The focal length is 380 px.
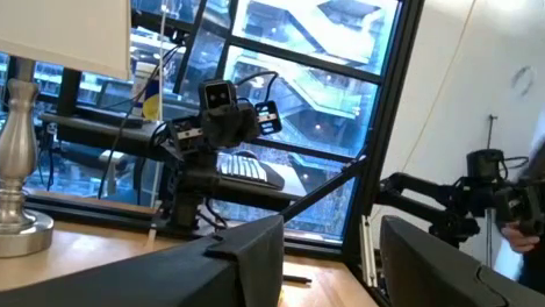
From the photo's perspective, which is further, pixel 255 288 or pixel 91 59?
pixel 91 59

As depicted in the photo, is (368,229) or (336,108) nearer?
(368,229)

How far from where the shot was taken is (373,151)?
77.9cm

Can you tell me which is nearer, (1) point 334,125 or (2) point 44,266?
(2) point 44,266

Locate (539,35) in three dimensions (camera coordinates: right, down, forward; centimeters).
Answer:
(214.2, -94.6, 291.7)

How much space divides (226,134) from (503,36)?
3177mm

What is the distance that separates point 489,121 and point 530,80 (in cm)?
44.2

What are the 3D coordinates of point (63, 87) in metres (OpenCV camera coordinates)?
(-0.582, -0.182, 1.078)

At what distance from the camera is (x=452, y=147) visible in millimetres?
3136

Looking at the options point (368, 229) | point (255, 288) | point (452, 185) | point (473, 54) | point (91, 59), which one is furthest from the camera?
point (473, 54)

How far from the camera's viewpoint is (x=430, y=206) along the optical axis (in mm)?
916

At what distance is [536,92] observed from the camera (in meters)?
3.00

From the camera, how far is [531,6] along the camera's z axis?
2892 millimetres

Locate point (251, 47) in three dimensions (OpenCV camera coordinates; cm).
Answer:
(-17.3, -90.4, 324.9)

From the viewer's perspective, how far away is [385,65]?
0.77 meters

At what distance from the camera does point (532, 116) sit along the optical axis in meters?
3.04

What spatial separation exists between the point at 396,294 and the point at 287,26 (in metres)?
3.35

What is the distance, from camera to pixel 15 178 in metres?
0.56

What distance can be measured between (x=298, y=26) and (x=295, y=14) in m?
0.10

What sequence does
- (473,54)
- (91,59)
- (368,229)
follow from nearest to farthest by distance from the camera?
(91,59)
(368,229)
(473,54)

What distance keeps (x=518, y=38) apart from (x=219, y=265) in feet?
11.88

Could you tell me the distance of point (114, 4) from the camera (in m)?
0.55

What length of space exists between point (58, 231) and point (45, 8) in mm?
372
